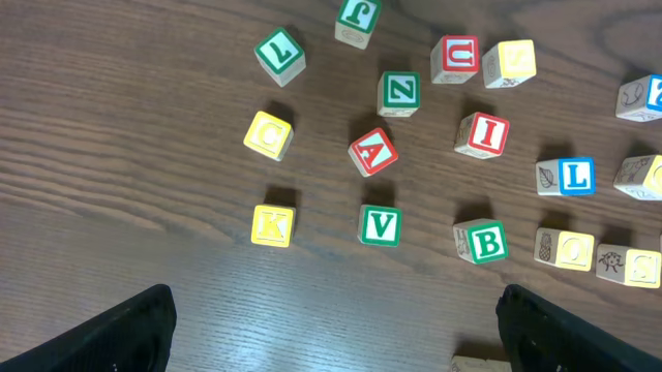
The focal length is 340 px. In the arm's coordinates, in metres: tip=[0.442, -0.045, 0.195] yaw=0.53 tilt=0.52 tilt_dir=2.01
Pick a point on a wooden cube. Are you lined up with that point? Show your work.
Wooden cube: at (637, 181)
Where the gripper would land: (318, 238)
Gap right in the image ≈ 0.269 m
Gap up in the image ≈ 0.052 m
Image right, in the arm's axes = (cos(yaw), sin(yaw)) = (cos(0.53), sin(0.53)) = (0.863, 0.506)
Image up, in the arm's axes = (-sin(yaw), cos(yaw)) = (-0.506, 0.863)
Move = gap right × image right + gap up × image up = 0.269 × (0.863, 0.506) + 0.052 × (-0.506, 0.863) = (0.206, 0.181) m
Goal = tip + move = (0.442, -0.045) + (0.206, 0.181) = (0.648, 0.136) m
Length of the move = √(0.206² + 0.181²) = 0.274 m
Lined up (within 0.02 m)? 0.274 ≥ 0.02, so no
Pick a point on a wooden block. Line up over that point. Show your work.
Wooden block: at (639, 93)
Where the gripper would land: (318, 238)
Gap right in the image ≈ 0.273 m
Gap up in the image ≈ 0.128 m
Image right, in the arm's axes = (cos(yaw), sin(yaw)) = (cos(0.53), sin(0.53)) = (0.863, 0.506)
Image up, in the arm's axes = (-sin(yaw), cos(yaw)) = (-0.506, 0.863)
Move = gap right × image right + gap up × image up = 0.273 × (0.863, 0.506) + 0.128 × (-0.506, 0.863) = (0.171, 0.249) m
Goal = tip + move = (0.442, -0.045) + (0.171, 0.249) = (0.613, 0.204) m
Length of the move = √(0.171² + 0.249²) = 0.302 m
Lined up before the move (within 0.02 m)? 0.302 ≥ 0.02, so no
